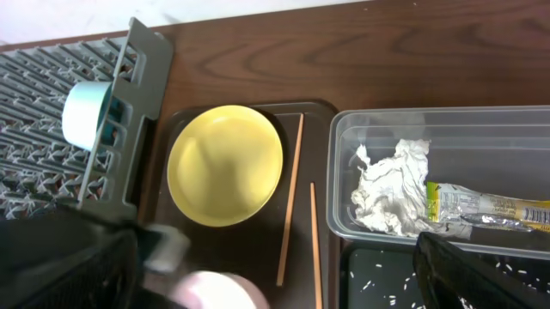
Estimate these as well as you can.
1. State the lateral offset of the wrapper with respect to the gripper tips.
The arm's lateral step to align the jaws with the wrapper is 226 mm right.
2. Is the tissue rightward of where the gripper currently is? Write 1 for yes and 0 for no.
1
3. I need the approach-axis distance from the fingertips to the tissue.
The remaining forward travel before the fingers are even with the tissue is 220 mm.
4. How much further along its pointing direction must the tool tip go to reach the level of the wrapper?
Moving straight along its axis, the tool tip reaches the level of the wrapper after 179 mm.
